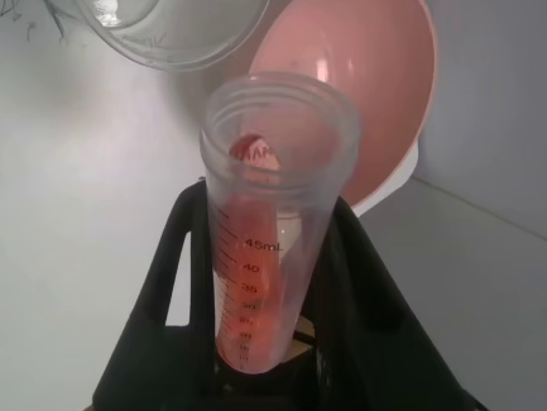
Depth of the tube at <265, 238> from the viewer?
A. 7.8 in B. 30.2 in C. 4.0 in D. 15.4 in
C
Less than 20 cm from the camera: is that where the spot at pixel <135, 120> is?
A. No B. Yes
A
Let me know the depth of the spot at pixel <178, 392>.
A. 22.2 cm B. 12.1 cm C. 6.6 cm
C
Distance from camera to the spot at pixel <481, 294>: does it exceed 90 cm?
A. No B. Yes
A
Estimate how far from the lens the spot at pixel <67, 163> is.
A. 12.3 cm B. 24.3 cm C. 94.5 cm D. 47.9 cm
B
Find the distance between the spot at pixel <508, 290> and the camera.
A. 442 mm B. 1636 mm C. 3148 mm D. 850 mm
A
